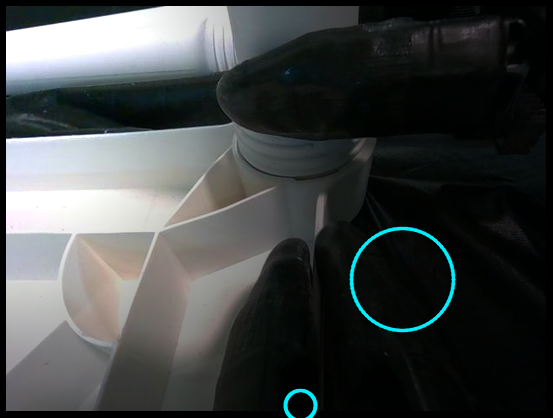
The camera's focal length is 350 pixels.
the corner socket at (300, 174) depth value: 0.122 metres
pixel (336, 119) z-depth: 0.083 metres
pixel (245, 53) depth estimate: 0.093 metres
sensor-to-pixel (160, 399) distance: 0.105 metres
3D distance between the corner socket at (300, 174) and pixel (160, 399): 0.086 metres
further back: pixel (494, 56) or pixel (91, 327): pixel (91, 327)
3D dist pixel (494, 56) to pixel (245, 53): 0.060 metres
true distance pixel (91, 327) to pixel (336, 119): 0.100 metres
